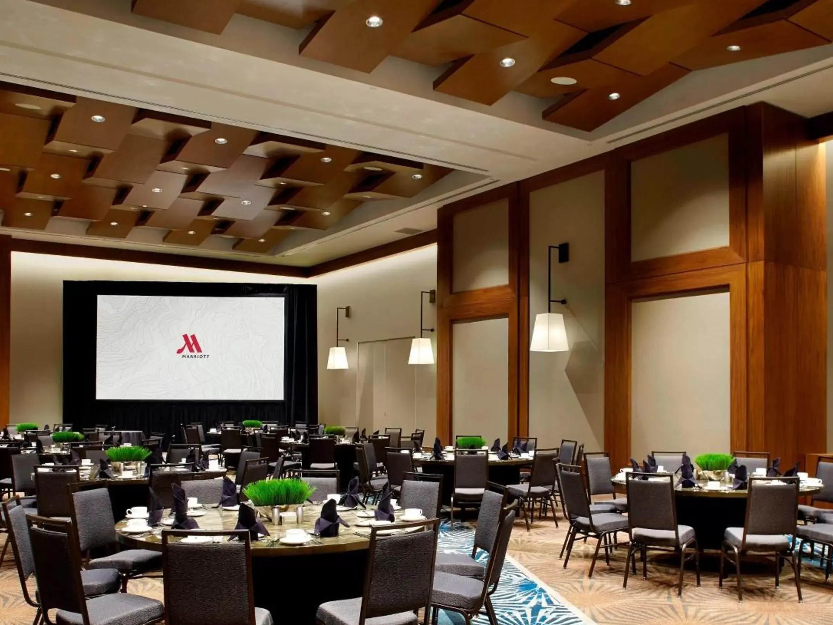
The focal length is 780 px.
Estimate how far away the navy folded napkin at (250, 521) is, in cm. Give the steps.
Opposite edges: (239, 503), (261, 538)
True span ≈ 19.3 cm
Apparent span = √((261 - 239)² + (538 - 503)²) = 41 px
Distance = focal length × true span / apparent span = 780 × 19.3 / 41 = 367.2 cm
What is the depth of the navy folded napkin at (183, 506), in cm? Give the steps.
Opposite edges: (179, 482), (180, 529)
True span ≈ 23.7 cm
Apparent span = √((180 - 179)² + (529 - 482)²) = 47 px
Distance = focal length × true span / apparent span = 780 × 23.7 / 47 = 393.3 cm
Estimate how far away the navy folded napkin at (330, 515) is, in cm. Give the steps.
Opposite edges: (330, 498), (330, 537)
True span ≈ 19.0 cm
Apparent span = 537 - 498 = 39 px
Distance = focal length × true span / apparent span = 780 × 19.0 / 39 = 380.0 cm
